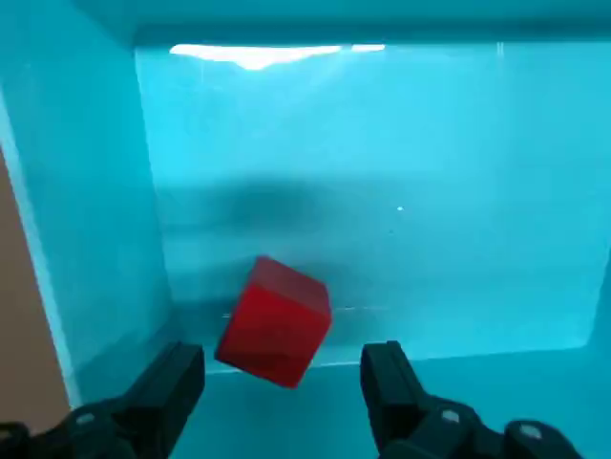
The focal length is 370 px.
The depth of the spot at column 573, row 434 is 21 cm.
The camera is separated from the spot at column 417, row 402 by 10 cm.
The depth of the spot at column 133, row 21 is 18 cm.
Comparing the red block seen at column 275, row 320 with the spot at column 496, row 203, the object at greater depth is the spot at column 496, row 203.
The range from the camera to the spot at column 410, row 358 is 27 cm.
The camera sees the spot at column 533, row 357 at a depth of 27 cm.
